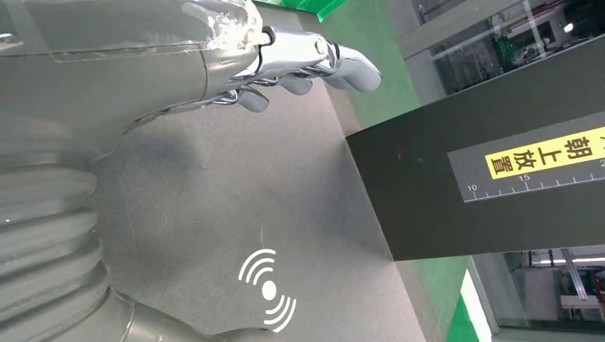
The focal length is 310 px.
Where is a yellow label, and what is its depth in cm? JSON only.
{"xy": [578, 147], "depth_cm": 22.2}
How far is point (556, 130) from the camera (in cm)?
22.6
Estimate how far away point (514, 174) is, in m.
0.250
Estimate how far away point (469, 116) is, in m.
0.258
